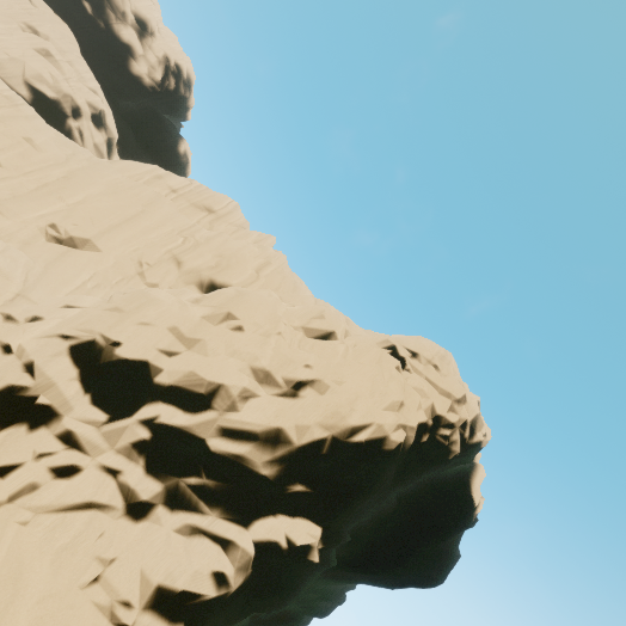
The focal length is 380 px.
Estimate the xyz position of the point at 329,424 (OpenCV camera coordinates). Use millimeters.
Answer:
(556, 3686, 12559)

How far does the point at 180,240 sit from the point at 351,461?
16986 mm

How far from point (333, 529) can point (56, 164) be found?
2357 centimetres

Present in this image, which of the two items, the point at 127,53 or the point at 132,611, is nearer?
the point at 132,611

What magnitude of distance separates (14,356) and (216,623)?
10.4 m

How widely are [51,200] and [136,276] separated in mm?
5582

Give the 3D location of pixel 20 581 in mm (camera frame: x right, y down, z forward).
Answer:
(-6929, 6385, 9219)

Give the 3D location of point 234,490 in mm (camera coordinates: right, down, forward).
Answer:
(-2407, 5517, 11899)

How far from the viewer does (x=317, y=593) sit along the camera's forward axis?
19.7m

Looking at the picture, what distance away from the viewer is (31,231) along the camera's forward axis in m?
18.3

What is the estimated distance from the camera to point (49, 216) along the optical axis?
1922cm

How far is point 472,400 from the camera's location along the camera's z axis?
1828cm

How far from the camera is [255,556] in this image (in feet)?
38.3

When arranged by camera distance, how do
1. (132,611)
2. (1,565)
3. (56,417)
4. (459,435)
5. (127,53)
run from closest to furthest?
(1,565), (132,611), (56,417), (459,435), (127,53)

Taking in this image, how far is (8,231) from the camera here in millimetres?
17383

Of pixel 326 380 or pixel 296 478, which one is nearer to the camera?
pixel 296 478

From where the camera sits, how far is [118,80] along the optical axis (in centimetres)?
7668

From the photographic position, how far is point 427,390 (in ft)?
53.1

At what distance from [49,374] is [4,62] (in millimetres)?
60667

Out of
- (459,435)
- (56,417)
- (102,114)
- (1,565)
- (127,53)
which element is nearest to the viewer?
(1,565)

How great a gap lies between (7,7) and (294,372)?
74127 millimetres

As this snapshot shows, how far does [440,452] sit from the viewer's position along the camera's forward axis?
54.5ft

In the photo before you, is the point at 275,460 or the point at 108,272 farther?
the point at 108,272
